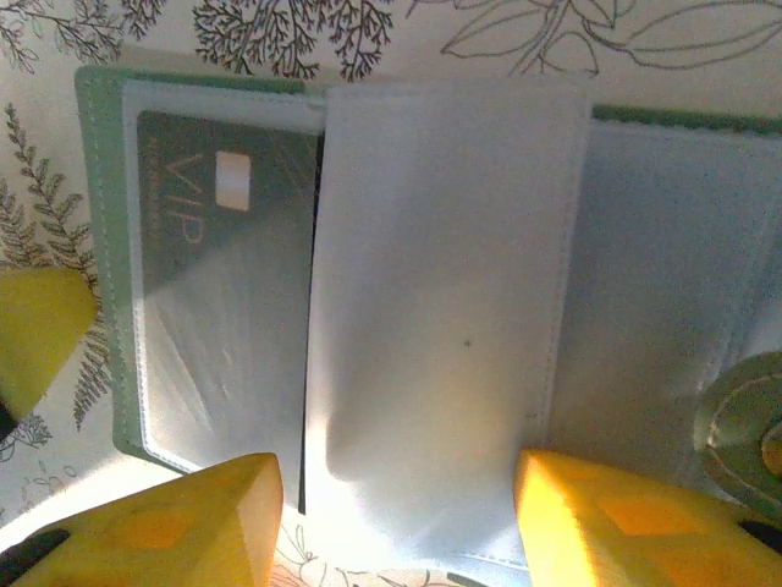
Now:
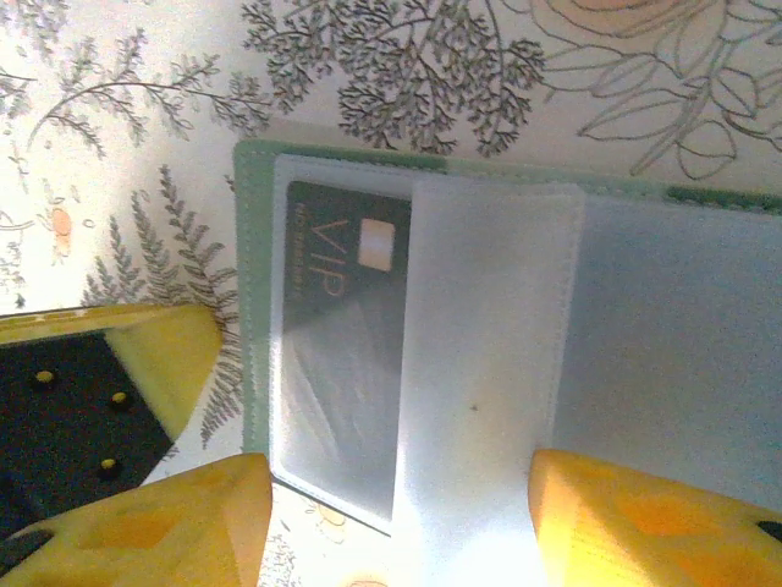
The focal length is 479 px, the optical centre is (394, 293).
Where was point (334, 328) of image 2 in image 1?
[196, 279]
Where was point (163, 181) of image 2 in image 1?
[9, 124]
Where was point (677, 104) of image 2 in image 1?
[538, 14]
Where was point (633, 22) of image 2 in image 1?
out of view
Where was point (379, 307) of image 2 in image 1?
[240, 252]
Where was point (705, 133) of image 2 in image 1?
[566, 46]
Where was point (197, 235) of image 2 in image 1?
[52, 186]
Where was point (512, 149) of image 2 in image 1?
[376, 71]
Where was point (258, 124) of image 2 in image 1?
[109, 52]
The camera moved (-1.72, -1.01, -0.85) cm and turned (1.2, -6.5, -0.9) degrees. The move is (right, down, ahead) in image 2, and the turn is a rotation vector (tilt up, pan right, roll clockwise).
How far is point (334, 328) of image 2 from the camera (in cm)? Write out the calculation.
In image 1: (196, 279)
Lens distortion: small
With the camera's turn undone = (196, 279) rotated by (-1.2, 6.5, 0.9) degrees = (257, 287)
Shift in x = 257 - 334 = -77 px
Pixels from centre = 257 - 394 = -137 px
Depth = (focal length × move right - pixels from centre × move ahead) / shift = (479 × (-1.72) - (-137) × (-0.85)) / (-77) = (-823.88 - 116.45) / (-77) = -940.33 / (-77) = 12.2 cm
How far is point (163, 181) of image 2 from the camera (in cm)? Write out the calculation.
In image 1: (9, 124)
Lens distortion: small
With the camera's turn undone = (9, 124) rotated by (-1.2, 6.5, 0.9) degrees = (96, 143)
Shift in x = 96 - 163 = -67 px
Pixels from centre = 96 - 394 = -298 px
Depth = (focal length × move right - pixels from centre × move ahead) / shift = (479 × (-1.72) - (-298) × (-0.85)) / (-67) = (-823.88 - 253.3) / (-67) = -1077.18 / (-67) = 16.1 cm
